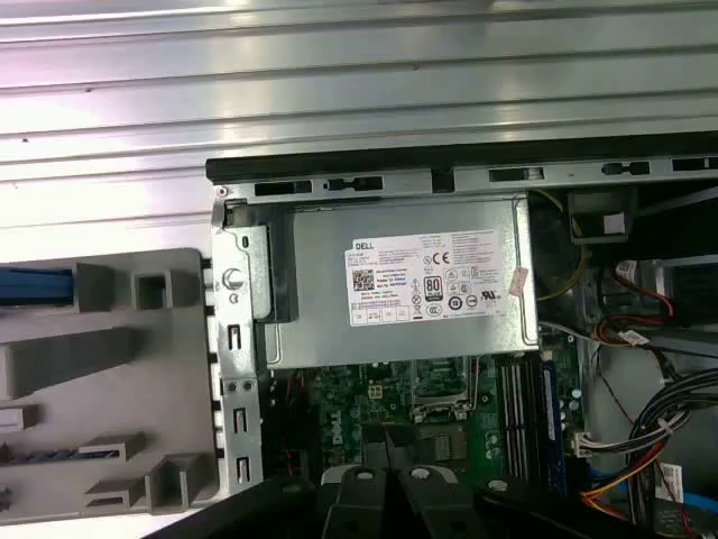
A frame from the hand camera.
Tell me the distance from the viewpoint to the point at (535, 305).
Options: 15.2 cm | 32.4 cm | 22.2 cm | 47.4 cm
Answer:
22.2 cm
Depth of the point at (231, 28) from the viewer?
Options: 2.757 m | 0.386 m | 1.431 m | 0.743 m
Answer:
0.386 m
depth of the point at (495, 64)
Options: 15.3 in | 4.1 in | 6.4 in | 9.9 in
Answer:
15.3 in
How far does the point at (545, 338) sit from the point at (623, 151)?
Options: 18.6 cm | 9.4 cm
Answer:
18.6 cm
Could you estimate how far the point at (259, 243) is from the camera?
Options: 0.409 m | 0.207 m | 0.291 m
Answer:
0.207 m
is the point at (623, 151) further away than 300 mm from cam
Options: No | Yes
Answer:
No
